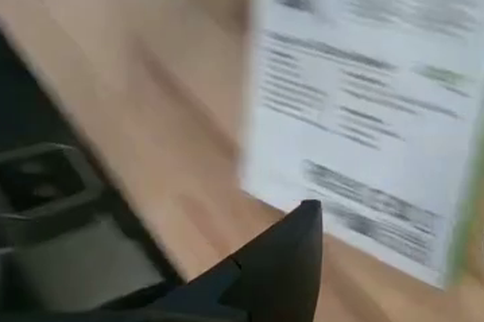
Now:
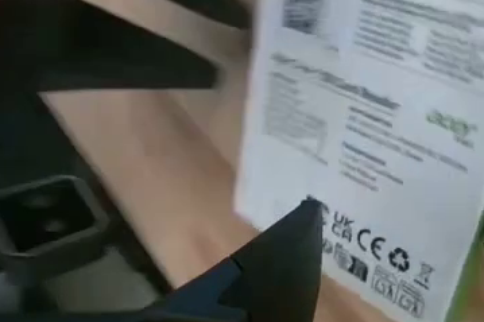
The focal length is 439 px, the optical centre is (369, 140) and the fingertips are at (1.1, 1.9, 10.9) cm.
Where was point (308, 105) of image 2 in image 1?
[307, 77]
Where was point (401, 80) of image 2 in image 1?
[392, 41]
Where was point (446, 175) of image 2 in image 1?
[441, 124]
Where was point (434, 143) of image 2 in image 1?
[428, 96]
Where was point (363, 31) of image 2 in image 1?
[353, 1]
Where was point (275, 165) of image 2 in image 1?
[278, 136]
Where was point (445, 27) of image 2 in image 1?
out of view
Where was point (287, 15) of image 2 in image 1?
out of view
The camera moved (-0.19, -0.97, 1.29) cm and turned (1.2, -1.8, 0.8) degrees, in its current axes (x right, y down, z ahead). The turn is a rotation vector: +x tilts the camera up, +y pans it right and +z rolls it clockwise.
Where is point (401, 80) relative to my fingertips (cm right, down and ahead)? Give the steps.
In image 1: (392, 41)
Lens distortion: small
Without the rotation = (392, 41) rotated by (-1.2, 1.8, -0.8) degrees = (404, 50)
Disparity in y = 50 - 80 = -30 px
Pixels from centre = 50 - 140 = -90 px
Depth = (focal length * move down - pixels from centre * move ahead) / disparity = (439 * (-0.97) - (-90) * 1.29) / (-30) = (-425.83 - (-116.1)) / (-30) = -309.73 / (-30) = 10.3 cm
Right of the camera = (x - centre x) * depth / focal length = (401 - 369) * 10.3 / 439 = 0.8 cm
Down from the camera = (y - centre y) * depth / focal length = (80 - 140) * 10.3 / 439 = -1.4 cm
From the fingertips = (right, down, depth) - fingertips = (0.8, -1.4, 10.3) - (1.1, 1.9, 10.9) = (-0.3, -3.3, -0.6) cm
Would the fingertips close on that exact spot? no
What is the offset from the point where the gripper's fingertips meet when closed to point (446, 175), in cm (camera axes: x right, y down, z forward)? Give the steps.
In image 1: (441, 124)
Lens distortion: small
Without the rotation = (441, 124) rotated by (-1.2, 1.8, -0.8) degrees = (455, 132)
Disparity in y = 132 - 175 = -43 px
Pixels from centre = 132 - 140 = -8 px
Depth = (focal length * move down - pixels from centre * move ahead) / disparity = (439 * (-0.97) - (-8) * 1.29) / (-43) = (-425.83 - (-10.32)) / (-43) = -415.51 / (-43) = 9.7 cm
Right of the camera = (x - centre x) * depth / focal length = (446 - 369) * 9.7 / 439 = 1.7 cm
Down from the camera = (y - centre y) * depth / focal length = (175 - 140) * 9.7 / 439 = 0.8 cm
From the fingertips = (right, down, depth) - fingertips = (1.7, 0.8, 9.7) - (1.1, 1.9, 10.9) = (0.6, -1.1, -1.2) cm
Would the fingertips close on that exact spot? maybe
